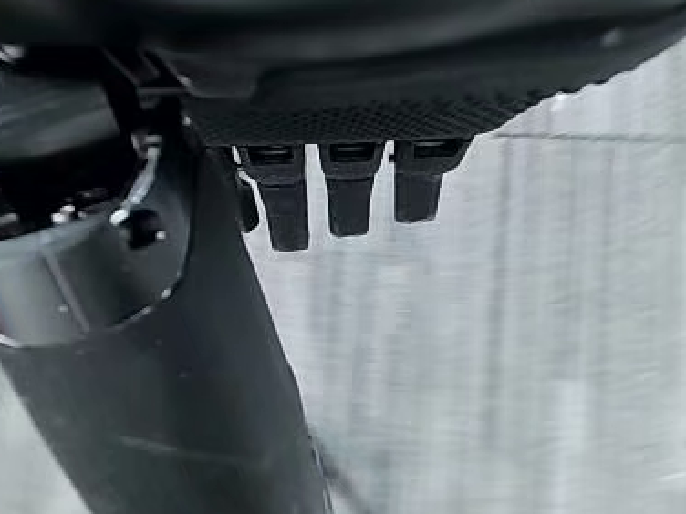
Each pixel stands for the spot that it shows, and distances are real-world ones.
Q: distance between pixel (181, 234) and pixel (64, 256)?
13 millimeters

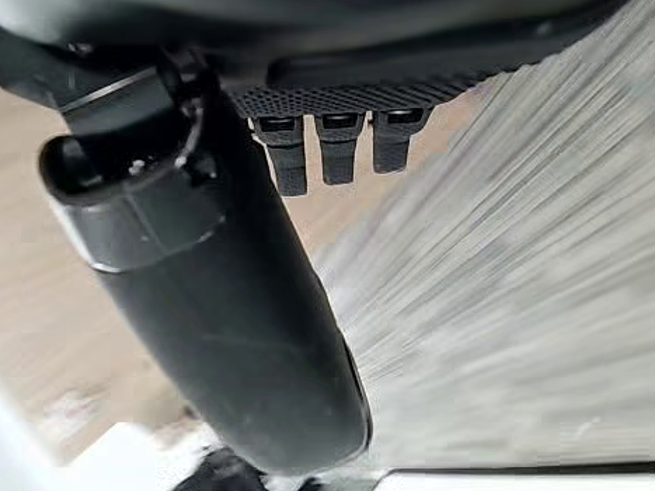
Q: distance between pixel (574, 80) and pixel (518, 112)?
91 millimeters

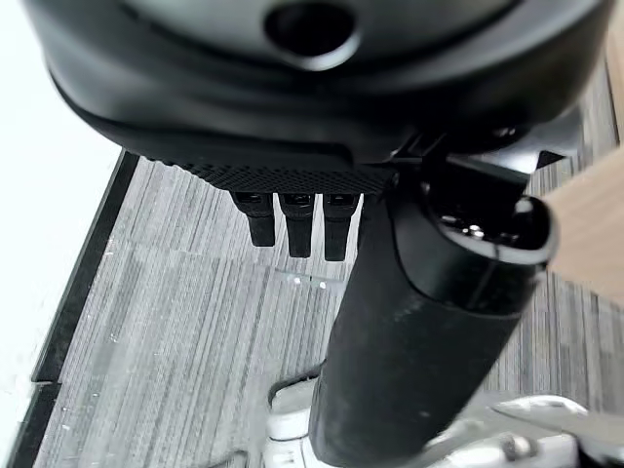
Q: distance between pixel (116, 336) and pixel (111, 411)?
111 millimeters

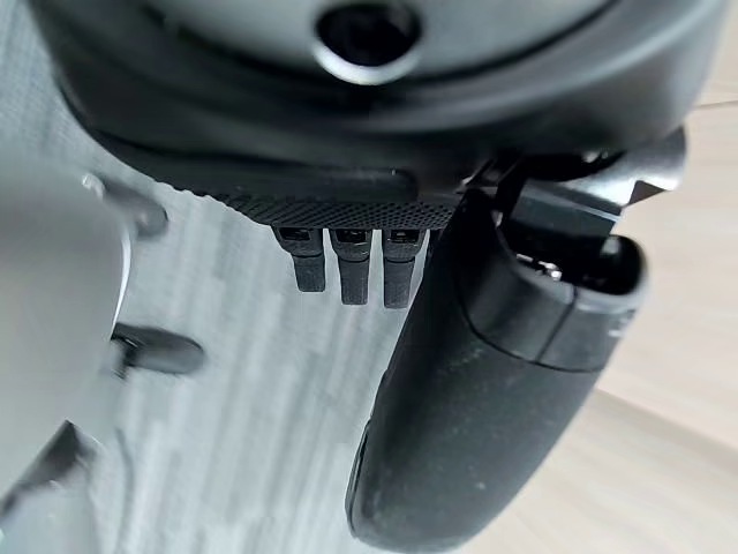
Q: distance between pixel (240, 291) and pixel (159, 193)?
193 millimeters

